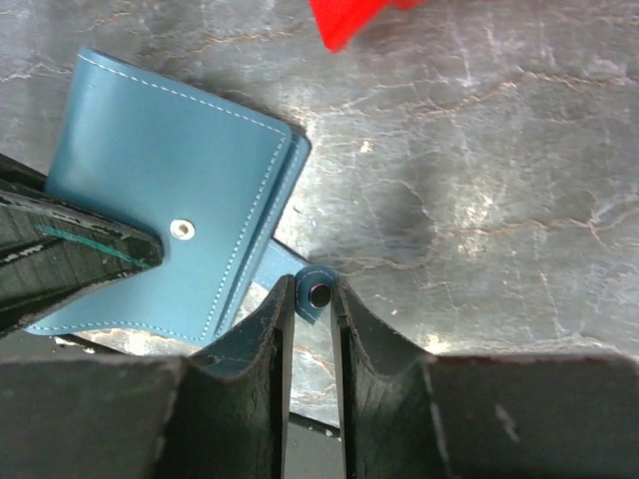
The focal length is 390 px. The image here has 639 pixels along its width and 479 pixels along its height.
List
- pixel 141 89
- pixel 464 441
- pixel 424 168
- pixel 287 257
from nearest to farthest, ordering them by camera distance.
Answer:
pixel 464 441, pixel 141 89, pixel 424 168, pixel 287 257

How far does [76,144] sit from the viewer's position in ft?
0.400

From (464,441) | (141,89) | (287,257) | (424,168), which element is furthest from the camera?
(287,257)

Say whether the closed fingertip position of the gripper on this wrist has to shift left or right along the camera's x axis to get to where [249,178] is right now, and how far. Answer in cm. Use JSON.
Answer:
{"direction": "left", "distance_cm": 2.3}

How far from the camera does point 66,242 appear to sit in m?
0.127

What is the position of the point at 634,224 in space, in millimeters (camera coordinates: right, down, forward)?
(109, -6, 133)

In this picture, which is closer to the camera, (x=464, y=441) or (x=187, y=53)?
(x=464, y=441)

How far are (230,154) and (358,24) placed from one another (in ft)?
0.205

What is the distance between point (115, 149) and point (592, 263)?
0.556ft

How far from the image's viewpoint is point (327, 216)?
157 millimetres

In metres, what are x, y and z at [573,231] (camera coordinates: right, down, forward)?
(0.091, -0.004, 0.138)

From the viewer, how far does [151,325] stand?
163 millimetres

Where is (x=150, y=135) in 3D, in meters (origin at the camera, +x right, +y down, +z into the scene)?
(-0.056, -0.035, 0.130)

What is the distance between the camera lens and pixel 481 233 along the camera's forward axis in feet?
0.476

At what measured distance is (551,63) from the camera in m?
0.128

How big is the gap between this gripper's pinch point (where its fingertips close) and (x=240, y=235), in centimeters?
3.4

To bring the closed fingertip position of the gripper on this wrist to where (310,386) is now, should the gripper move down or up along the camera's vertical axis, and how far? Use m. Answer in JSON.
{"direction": "down", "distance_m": 0.048}

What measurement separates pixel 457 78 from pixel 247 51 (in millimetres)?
79

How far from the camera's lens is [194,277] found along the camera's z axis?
0.157 meters

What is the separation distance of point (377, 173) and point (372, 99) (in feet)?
0.088

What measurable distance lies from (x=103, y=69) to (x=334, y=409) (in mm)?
159

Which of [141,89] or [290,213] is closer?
[141,89]

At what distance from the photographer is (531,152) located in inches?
5.32

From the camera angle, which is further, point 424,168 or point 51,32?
point 51,32

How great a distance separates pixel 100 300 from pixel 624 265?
19.4 cm

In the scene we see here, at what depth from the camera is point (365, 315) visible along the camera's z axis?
0.105m

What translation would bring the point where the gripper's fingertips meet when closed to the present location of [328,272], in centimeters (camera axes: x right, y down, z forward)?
(0.6, -0.5, 0.3)
